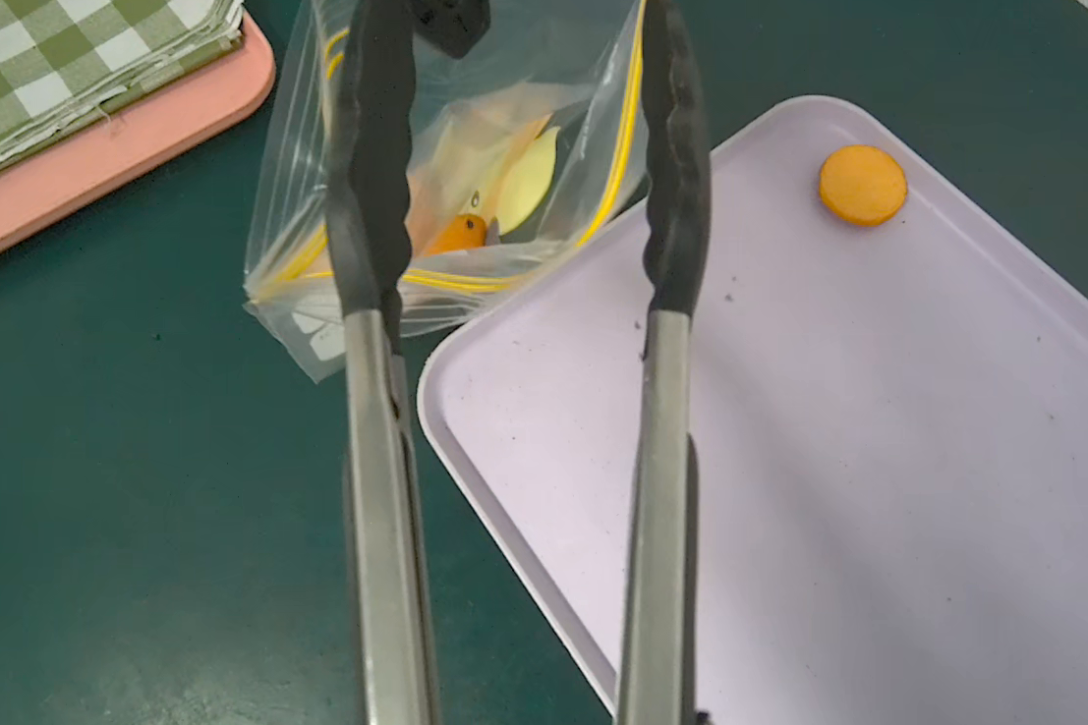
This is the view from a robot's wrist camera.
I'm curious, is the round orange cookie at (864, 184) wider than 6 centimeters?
no
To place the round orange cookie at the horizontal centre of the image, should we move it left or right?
left
